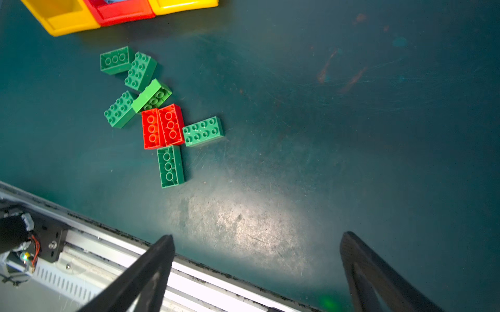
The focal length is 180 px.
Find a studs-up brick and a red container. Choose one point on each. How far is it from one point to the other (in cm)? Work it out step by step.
Studs-up brick: pixel (141, 72), depth ≈ 32.5 cm
Red container: pixel (115, 13), depth ≈ 32.4 cm
Offset in the image plane ≈ 11.2 cm
Depth offset = 32.5 − 32.4 = 0.1 cm
Distance = √(offset in the image plane² + depth offset²) = √(11.2² + 0.1²) = 11.2 cm
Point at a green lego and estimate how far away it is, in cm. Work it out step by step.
Position in the image: (204, 131)
Opposite edges: (184, 137), (221, 125)
Size in the image = √((221 − 184)² + (137 − 125)²) = 39 px
Physical size ≈ 6.6 cm
Distance = focal length × physical size / size in the image = 180 × 6.6 / 39 = 30.5 cm
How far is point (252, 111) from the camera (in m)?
0.300
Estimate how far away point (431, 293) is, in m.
0.238
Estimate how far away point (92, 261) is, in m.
0.329
